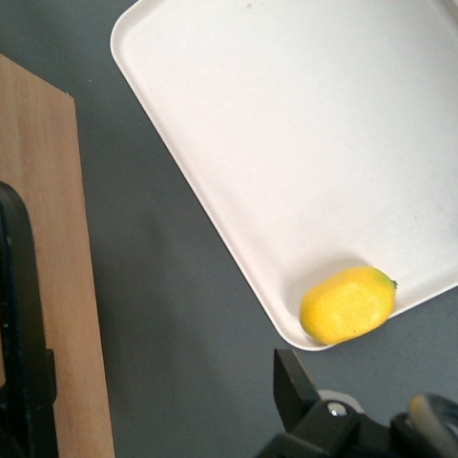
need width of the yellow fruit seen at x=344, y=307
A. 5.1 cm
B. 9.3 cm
A
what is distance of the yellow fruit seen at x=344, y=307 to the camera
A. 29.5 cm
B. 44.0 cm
A
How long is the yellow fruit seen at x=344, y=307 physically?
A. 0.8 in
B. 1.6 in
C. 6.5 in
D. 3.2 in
D
